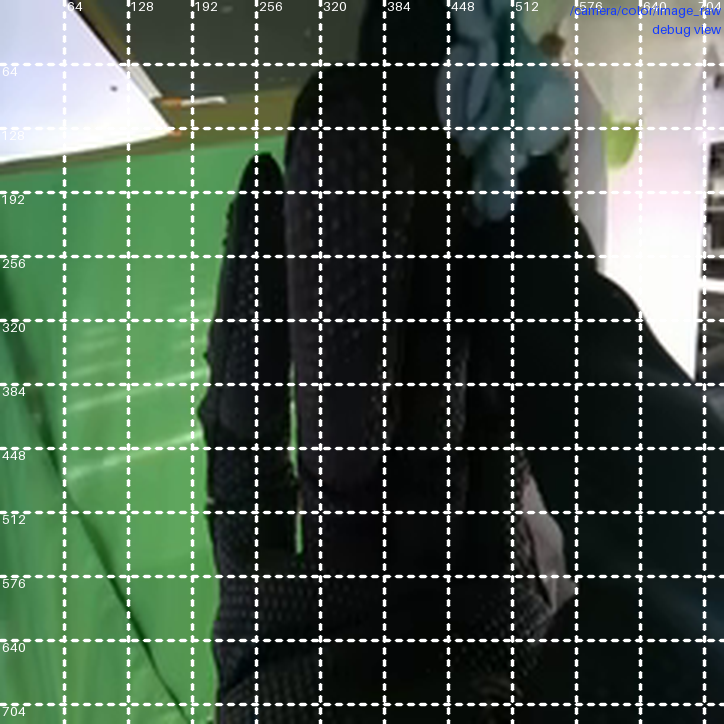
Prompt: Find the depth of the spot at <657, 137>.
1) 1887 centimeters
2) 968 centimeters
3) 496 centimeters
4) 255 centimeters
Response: 4

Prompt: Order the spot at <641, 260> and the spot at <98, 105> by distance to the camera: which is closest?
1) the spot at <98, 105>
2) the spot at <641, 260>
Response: 1

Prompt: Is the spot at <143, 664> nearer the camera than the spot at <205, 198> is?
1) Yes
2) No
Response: 2

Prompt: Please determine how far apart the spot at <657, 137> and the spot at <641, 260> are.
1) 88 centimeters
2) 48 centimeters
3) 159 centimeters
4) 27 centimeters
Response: 2

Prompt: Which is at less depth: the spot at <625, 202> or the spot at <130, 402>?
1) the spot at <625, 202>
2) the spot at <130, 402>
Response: 2

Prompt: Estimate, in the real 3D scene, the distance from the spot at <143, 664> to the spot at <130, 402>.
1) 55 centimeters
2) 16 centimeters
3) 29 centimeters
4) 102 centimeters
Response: 1

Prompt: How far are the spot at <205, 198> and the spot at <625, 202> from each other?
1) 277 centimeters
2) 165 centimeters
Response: 1

